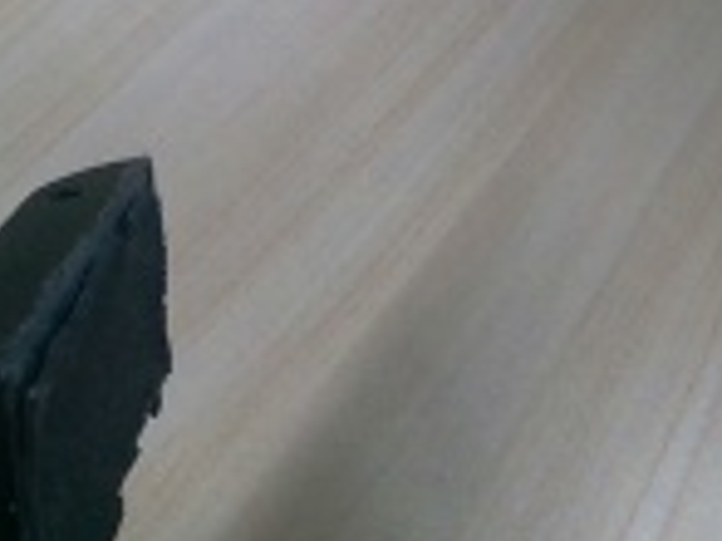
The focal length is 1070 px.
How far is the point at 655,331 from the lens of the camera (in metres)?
0.176

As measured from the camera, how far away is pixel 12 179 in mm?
163

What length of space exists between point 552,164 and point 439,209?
24mm

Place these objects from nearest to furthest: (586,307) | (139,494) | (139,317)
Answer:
(139,317) → (139,494) → (586,307)

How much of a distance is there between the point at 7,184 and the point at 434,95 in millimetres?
73

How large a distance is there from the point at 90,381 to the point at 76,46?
10.7 cm

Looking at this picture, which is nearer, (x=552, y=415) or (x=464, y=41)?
(x=552, y=415)

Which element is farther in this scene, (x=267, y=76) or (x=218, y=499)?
(x=267, y=76)

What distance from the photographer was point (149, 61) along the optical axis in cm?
17.7

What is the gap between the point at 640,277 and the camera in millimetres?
179

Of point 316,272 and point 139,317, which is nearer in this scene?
point 139,317

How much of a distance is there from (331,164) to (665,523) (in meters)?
0.076

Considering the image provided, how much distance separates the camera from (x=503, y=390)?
16.6cm

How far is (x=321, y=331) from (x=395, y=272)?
16 mm

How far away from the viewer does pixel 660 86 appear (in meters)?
0.198

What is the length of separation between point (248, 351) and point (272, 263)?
15 mm

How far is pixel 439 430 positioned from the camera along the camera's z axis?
0.161 m

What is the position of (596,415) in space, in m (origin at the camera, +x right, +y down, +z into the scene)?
(0.037, 0.022, 0.167)

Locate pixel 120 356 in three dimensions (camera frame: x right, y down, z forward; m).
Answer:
(-0.019, 0.007, 0.088)

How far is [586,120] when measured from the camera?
0.627 ft

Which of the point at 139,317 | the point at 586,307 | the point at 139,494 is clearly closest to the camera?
the point at 139,317

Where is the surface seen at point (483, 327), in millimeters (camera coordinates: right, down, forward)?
(19, 9, 169)

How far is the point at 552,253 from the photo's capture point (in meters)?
0.178
